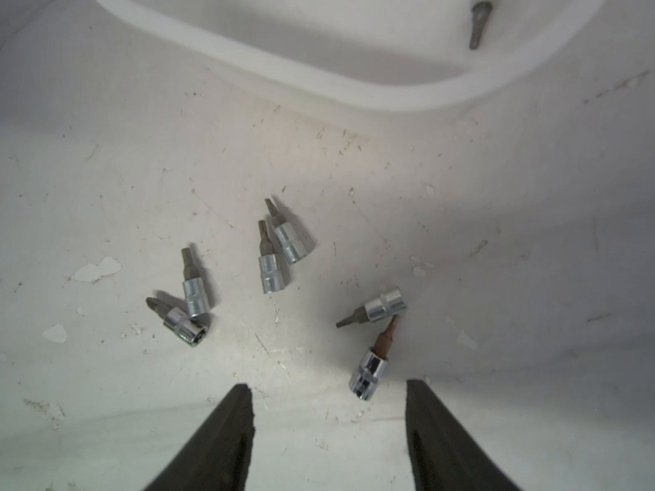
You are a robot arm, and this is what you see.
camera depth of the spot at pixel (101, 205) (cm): 16.1
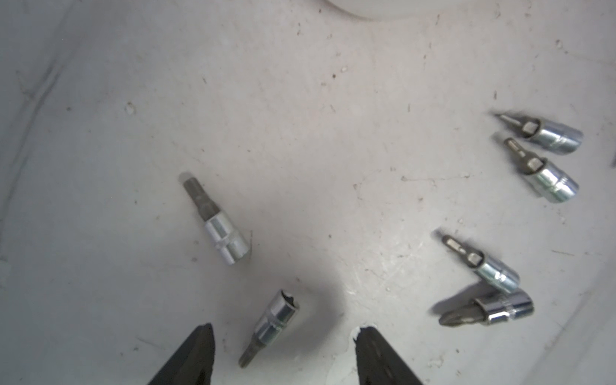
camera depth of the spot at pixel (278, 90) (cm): 9.9
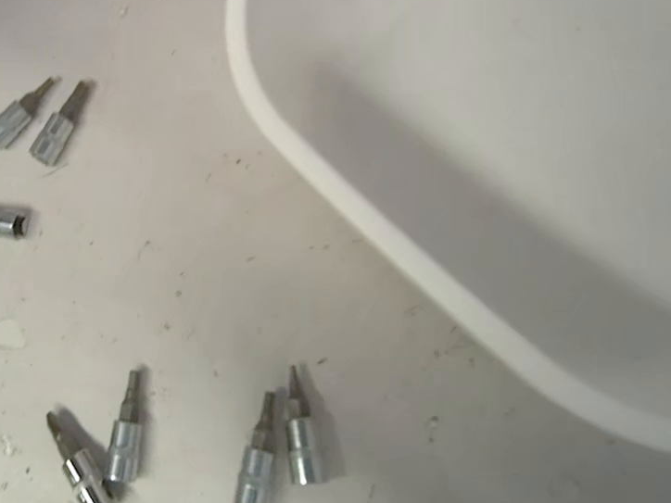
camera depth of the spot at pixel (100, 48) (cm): 23.7
